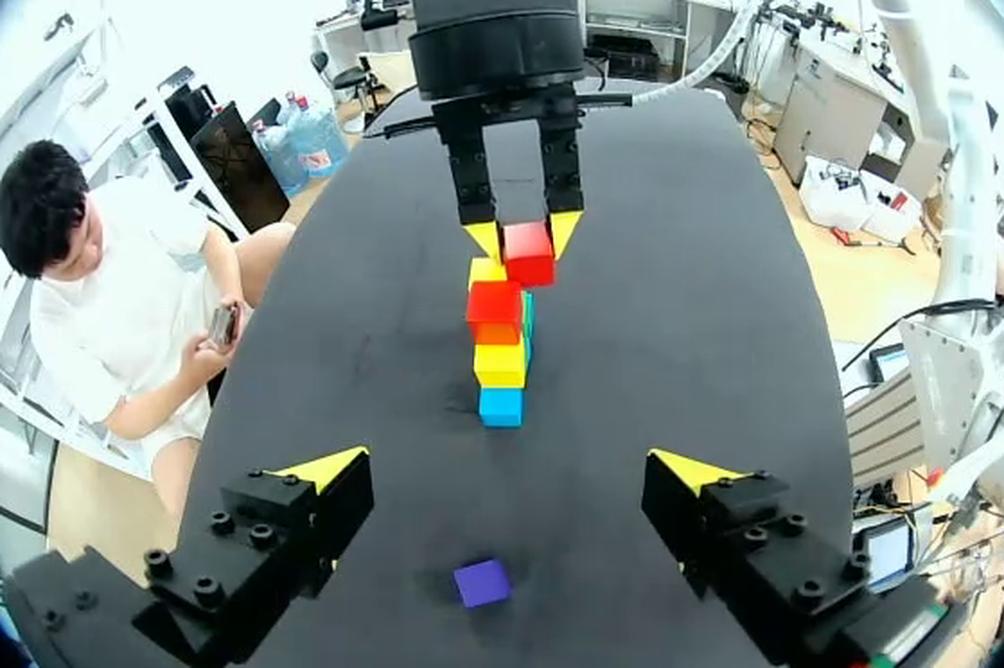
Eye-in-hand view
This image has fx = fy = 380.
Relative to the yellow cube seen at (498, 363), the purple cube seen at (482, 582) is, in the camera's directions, 1 centimeter to the left, 15 centimeters down and 3 centimeters back.
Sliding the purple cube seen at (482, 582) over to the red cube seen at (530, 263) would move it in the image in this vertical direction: up.
